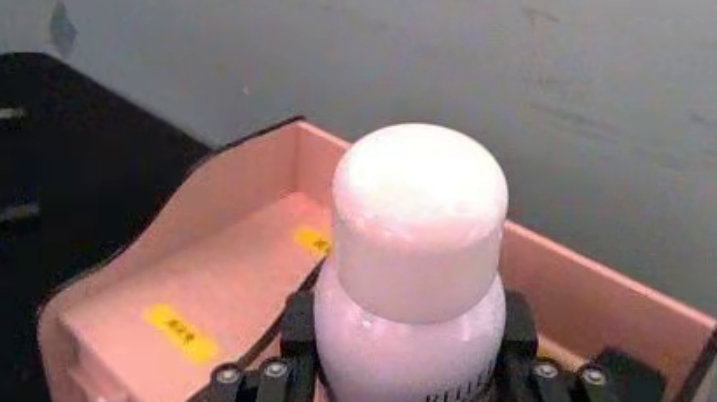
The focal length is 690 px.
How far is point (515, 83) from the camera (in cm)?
44.8
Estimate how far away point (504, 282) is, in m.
0.375
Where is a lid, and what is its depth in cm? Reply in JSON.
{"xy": [418, 193], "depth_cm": 11.9}
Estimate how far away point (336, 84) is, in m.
0.559
